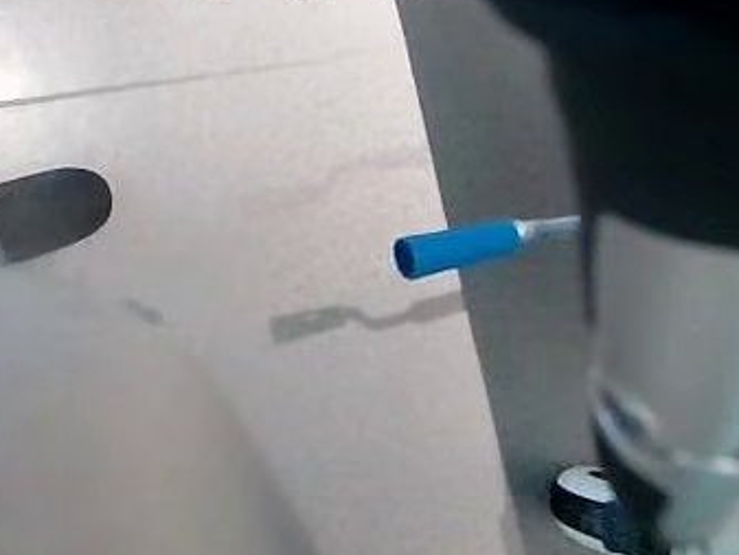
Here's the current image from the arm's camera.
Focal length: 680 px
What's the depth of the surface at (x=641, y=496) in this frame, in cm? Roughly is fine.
17 centimeters
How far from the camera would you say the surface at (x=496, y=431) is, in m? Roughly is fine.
0.82 meters
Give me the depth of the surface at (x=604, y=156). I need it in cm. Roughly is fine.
9 centimeters
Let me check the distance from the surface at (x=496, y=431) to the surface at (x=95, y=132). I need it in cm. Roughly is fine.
55 centimeters
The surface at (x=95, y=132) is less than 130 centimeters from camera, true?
yes
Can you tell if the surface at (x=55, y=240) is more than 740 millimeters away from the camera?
no
